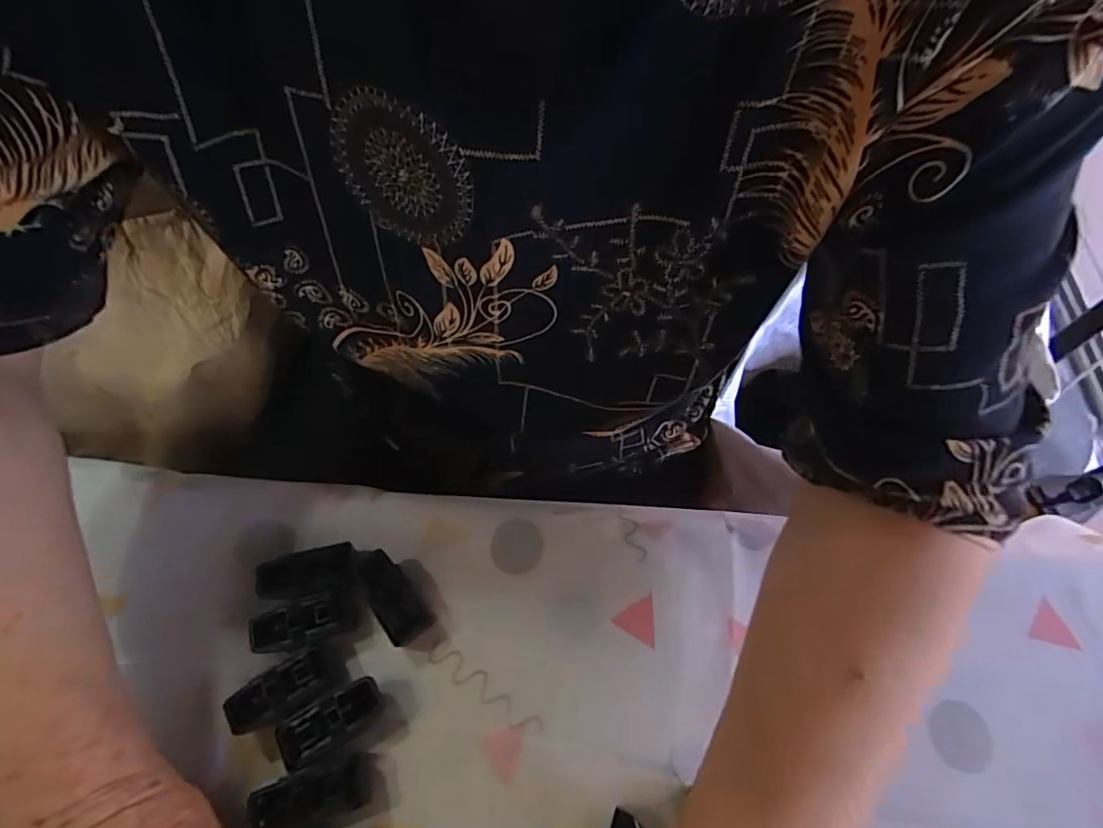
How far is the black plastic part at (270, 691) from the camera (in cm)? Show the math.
Edge pixels: (228, 727), (326, 652)
Real size ≈ 6.2 cm
Apparent size = √((326 - 228)² + (727 - 652)²) = 123 px
Focal length ≈ 550 px
Distance = focal length · real size / apparent size = 550 · 6.2 / 123 = 27.7 cm
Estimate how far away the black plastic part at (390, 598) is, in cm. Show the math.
Edge pixels: (361, 551), (417, 637)
Real size ≈ 5.7 cm
Apparent size = √((417 - 361)² + (637 - 551)²) = 103 px
Distance = focal length · real size / apparent size = 550 · 5.7 / 103 = 30.4 cm
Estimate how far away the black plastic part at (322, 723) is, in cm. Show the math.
Edge pixels: (279, 752), (380, 692)
Real size ≈ 5.8 cm
Apparent size = √((380 - 279)² + (752 - 692)²) = 117 px
Distance = focal length · real size / apparent size = 550 · 5.8 / 117 = 27.3 cm
